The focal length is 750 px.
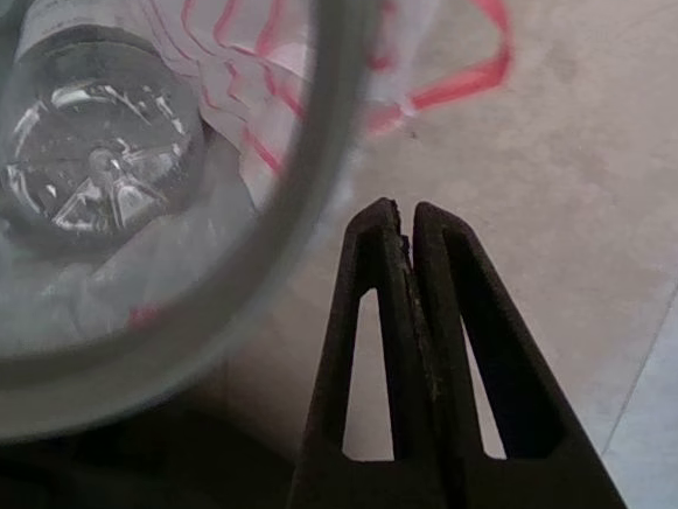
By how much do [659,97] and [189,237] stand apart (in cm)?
32.2

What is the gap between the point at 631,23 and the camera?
1.331 ft

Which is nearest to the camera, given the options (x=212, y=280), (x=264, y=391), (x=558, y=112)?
(x=212, y=280)

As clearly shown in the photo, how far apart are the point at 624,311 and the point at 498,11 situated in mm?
229

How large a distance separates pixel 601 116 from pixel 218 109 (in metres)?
0.299

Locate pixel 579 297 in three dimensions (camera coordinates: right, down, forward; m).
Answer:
(0.165, 0.029, 0.511)

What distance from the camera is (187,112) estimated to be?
232mm

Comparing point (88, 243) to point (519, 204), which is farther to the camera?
point (519, 204)

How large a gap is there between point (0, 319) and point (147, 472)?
0.746 ft

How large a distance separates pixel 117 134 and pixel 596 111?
0.998ft

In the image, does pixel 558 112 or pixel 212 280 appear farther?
pixel 558 112

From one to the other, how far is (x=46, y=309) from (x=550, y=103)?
315 millimetres

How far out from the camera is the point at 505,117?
1.461 ft

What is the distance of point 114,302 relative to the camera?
0.732 feet

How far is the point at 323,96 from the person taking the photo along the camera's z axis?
0.500 feet

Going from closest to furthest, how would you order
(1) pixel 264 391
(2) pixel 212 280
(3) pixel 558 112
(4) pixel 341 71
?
(4) pixel 341 71, (2) pixel 212 280, (3) pixel 558 112, (1) pixel 264 391

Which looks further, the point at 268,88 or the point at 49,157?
the point at 49,157

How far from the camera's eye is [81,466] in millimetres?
411

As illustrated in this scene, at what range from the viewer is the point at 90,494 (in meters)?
0.396

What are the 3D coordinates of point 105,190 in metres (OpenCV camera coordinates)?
(-0.071, -0.019, 0.230)

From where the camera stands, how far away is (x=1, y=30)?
288mm

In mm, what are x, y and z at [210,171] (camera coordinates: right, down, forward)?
(-38, -25, 224)

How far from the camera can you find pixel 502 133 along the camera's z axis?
17.77 inches
